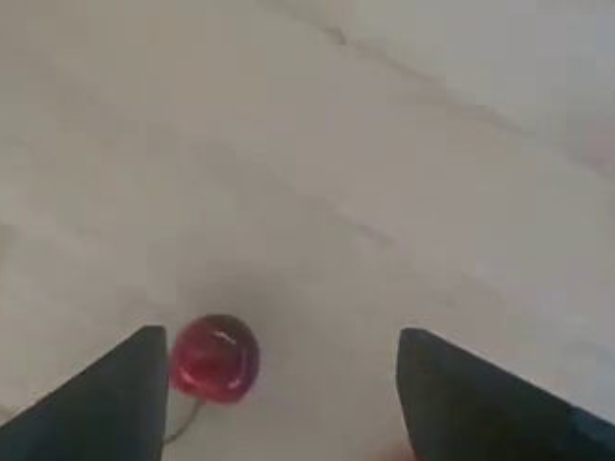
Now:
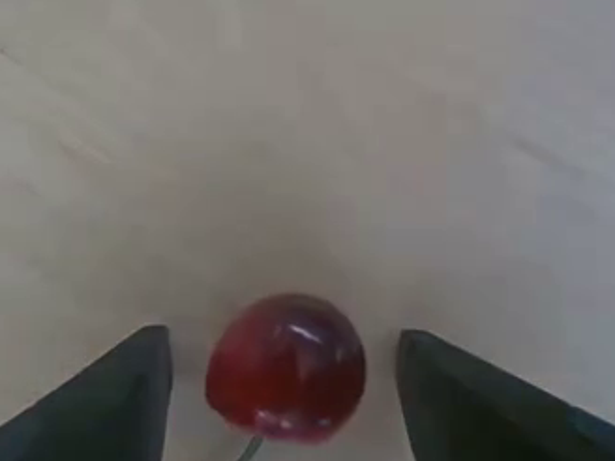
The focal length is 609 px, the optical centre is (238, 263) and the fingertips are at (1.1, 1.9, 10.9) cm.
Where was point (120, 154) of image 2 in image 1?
[122, 234]
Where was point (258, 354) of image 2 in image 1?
[197, 350]
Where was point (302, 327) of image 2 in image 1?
[224, 333]
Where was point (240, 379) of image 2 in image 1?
[188, 365]
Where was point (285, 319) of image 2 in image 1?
[214, 329]
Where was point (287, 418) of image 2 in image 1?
[216, 383]
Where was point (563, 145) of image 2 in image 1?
[386, 229]
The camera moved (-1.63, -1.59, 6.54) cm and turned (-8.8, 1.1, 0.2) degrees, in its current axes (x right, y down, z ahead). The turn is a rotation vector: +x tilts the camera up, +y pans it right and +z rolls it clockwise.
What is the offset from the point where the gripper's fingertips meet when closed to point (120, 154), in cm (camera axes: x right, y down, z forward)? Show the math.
In image 1: (122, 234)
Lens distortion: small
Corrected for the turn = (122, 234) rotated by (8.8, -1.1, -0.2) degrees = (107, 139)
Parallax in y = 139 - 154 = -15 px
Pixels from centre = 139 - 263 = -124 px
Depth = (focal length · move down - pixels from centre · move ahead) / parallax = (609 · (-1.59) - (-124) · 6.54) / (-15) = (-968.31 - (-810.96)) / (-15) = -157.35 / (-15) = 10.5 cm
Right of the camera = (x - centre x) · depth / focal length = (120 - 238) · 10.5 / 609 = -2.0 cm
Down from the camera = (y - centre y) · depth / focal length = (154 - 263) · 10.5 / 609 = -1.9 cm
From the fingertips = (right, down, depth) - fingertips = (-2.0, -1.9, 10.5) - (1.1, 1.9, 10.9) = (-3.1, -3.8, -0.4) cm
Between the fingers? no
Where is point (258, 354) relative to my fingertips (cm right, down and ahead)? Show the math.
In image 1: (197, 350)
Lens distortion: small
Corrected for the turn = (197, 350) rotated by (8.8, -1.1, -0.2) degrees = (186, 256)
Parallax in y = 256 - 354 = -98 px
Pixels from centre = 256 - 263 = -7 px
Depth = (focal length · move down - pixels from centre · move ahead) / parallax = (609 · (-1.59) - (-7) · 6.54) / (-98) = (-968.31 - (-45.78)) / (-98) = -922.53 / (-98) = 9.4 cm
Right of the camera = (x - centre x) · depth / focal length = (258 - 238) · 9.4 / 609 = 0.3 cm
Down from the camera = (y - centre y) · depth / focal length = (354 - 263) · 9.4 / 609 = 1.4 cm
From the fingertips = (right, down, depth) - fingertips = (0.3, 1.4, 9.4) - (1.1, 1.9, 10.9) = (-0.8, -0.5, -1.5) cm
Between the fingers? yes
